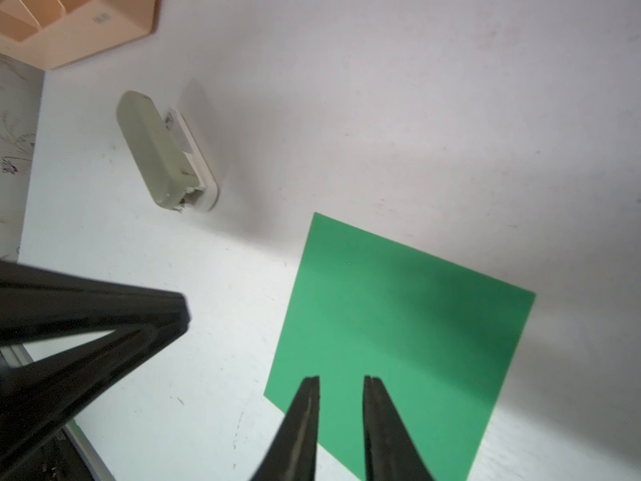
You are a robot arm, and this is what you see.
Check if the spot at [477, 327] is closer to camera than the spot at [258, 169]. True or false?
true

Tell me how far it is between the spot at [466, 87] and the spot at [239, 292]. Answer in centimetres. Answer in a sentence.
As the crow flies, the spot at [466, 87] to the spot at [239, 292] is 17.9 centimeters.

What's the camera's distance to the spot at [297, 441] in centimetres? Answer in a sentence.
The picture puts the spot at [297, 441] at a depth of 7.0 centimeters.

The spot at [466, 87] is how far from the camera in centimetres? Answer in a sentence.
The distance from the camera to the spot at [466, 87] is 12.3 centimeters.

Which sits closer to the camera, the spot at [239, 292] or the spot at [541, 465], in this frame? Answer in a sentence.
Looking at the spot at [239, 292] and the spot at [541, 465], what sits nearer the lens is the spot at [541, 465].

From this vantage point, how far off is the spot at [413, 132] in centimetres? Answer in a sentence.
The camera sees the spot at [413, 132] at a depth of 13.6 centimeters.

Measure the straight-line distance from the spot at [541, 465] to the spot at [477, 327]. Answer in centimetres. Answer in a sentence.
The 3D distance between the spot at [541, 465] and the spot at [477, 327] comes to 5.3 centimeters.

